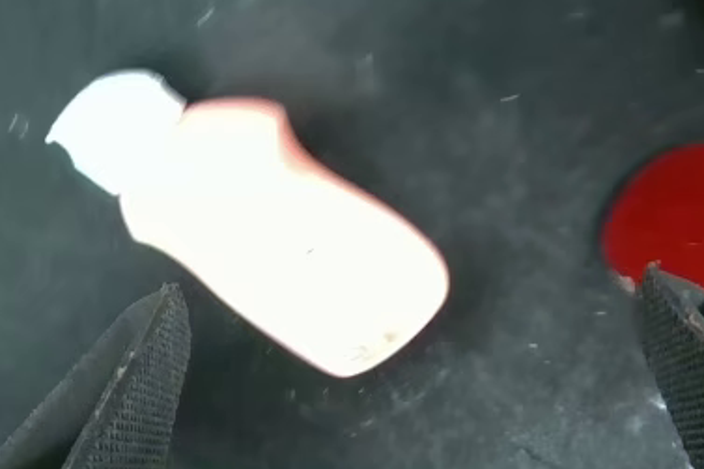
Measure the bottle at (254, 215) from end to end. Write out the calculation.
Physical size: about 11.4 cm
Edges: (101, 77), (400, 347)
Size in the image = sqrt((400 - 101)^2 + (347 - 77)^2) = 403 px
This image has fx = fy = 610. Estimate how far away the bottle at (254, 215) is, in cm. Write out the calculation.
Depth = focal length * physical size / size in the image = 610 * 11.4 / 403 = 17.3 cm
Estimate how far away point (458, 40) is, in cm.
16.7
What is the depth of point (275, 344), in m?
0.225
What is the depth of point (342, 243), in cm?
16.9
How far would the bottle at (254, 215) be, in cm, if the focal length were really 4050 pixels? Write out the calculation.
Depth = focal length * physical size / size in the image = 4050 * 11.4 / 403 = 114.6 cm
